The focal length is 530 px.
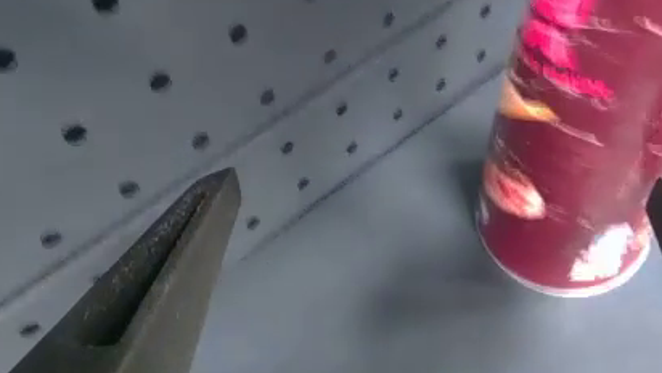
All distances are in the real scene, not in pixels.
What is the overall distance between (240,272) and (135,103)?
3.39 inches

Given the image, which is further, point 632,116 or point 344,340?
point 344,340

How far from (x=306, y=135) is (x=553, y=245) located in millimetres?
95

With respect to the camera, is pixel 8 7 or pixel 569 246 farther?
pixel 569 246

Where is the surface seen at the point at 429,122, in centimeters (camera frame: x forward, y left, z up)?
(23.7, -4.5, 2.9)

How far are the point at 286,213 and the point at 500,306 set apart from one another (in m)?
0.09

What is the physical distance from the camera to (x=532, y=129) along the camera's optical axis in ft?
0.49

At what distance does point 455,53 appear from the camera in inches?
8.58

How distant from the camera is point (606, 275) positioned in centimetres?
17.3

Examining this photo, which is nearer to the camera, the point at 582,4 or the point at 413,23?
the point at 582,4

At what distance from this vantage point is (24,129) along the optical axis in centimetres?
13.4

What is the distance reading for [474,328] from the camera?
178mm

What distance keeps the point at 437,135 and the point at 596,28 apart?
114mm

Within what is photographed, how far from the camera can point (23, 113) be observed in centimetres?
13.2

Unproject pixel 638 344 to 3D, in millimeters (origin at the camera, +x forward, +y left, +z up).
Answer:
(166, -106, -55)

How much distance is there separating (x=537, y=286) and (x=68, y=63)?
0.16 meters

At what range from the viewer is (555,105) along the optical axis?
138mm

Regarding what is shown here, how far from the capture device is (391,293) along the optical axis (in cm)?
19.1

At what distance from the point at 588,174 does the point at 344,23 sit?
8.9 cm

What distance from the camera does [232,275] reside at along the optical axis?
0.694 feet

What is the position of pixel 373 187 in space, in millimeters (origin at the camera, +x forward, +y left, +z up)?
(220, -18, 0)
